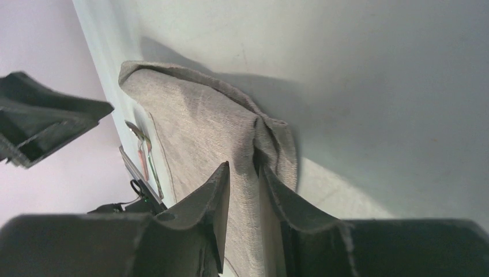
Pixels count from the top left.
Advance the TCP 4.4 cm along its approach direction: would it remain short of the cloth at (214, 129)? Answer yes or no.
no
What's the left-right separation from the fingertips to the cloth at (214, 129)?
left: 2.0 cm
